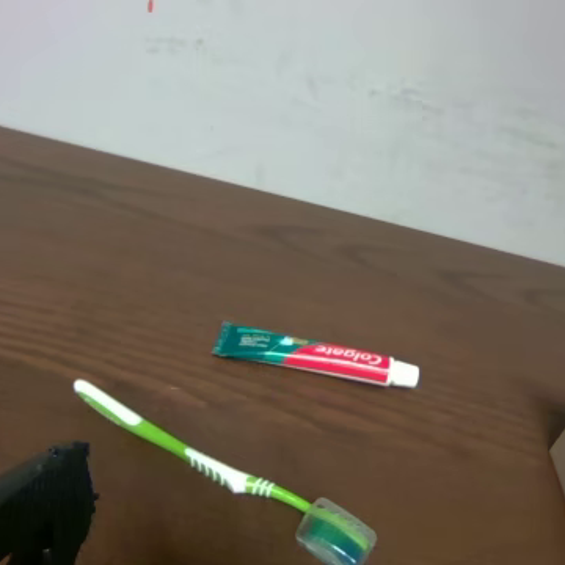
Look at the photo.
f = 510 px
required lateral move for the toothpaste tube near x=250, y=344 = left
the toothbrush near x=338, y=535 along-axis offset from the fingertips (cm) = 10
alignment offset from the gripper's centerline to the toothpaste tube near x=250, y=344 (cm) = left: 5, then down: 13
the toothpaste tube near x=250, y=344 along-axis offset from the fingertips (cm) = 24
